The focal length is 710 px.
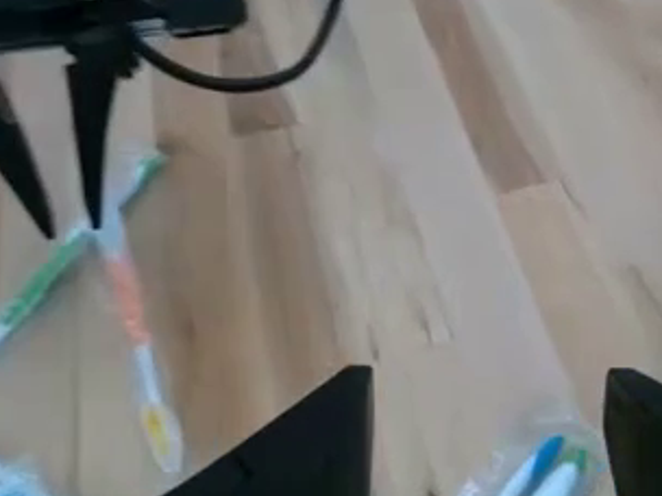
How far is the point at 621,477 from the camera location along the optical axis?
0.298ft

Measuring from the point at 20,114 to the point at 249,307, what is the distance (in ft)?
0.695

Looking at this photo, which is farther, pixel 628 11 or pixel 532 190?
pixel 628 11

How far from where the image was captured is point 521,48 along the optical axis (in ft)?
1.432

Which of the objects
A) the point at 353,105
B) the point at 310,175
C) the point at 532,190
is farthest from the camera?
the point at 353,105

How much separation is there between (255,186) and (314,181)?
32mm

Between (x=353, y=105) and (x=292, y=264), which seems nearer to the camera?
(x=292, y=264)

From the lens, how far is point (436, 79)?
0.431 m

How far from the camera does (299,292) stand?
356 millimetres

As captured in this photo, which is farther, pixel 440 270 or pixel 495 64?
pixel 495 64

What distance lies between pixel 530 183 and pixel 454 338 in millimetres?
103

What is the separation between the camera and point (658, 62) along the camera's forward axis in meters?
0.414

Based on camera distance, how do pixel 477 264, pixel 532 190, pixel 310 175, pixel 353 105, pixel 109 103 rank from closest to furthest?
pixel 109 103 < pixel 477 264 < pixel 532 190 < pixel 310 175 < pixel 353 105

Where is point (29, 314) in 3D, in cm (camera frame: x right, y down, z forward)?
(-14.7, 3.3, 37.1)

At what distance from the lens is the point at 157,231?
0.391m

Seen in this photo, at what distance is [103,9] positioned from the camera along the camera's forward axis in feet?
0.994

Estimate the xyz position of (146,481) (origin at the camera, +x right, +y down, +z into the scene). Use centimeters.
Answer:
(-7.8, 10.0, 31.2)

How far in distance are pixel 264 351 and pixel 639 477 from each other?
265mm

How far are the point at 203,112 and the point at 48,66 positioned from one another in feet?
0.384

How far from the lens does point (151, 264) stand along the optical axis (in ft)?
1.243

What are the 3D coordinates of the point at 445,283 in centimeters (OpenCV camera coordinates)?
(5.7, 1.8, 34.7)

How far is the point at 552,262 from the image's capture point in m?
0.344

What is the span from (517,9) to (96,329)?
0.322 m
